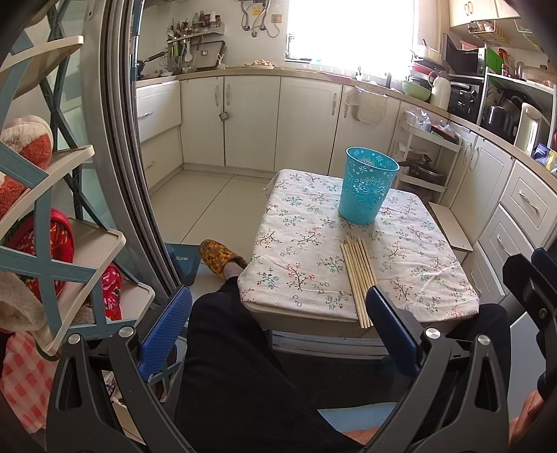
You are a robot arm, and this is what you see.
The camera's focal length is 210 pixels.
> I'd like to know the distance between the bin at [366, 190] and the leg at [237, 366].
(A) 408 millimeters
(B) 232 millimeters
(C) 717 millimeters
(A) 408 millimeters
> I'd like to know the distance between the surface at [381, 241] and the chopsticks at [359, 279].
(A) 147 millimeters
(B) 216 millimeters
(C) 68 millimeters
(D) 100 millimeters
(A) 147 millimeters
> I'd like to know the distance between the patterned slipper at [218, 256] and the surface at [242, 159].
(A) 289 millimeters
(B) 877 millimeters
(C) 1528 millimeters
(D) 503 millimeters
(B) 877 millimeters
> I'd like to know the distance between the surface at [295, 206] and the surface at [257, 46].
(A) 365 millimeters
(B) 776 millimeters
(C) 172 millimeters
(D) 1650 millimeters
(D) 1650 millimeters
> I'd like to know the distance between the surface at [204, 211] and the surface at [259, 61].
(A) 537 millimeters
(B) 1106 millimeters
(B) 1106 millimeters
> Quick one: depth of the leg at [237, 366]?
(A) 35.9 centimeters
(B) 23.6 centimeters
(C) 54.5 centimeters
(B) 23.6 centimeters
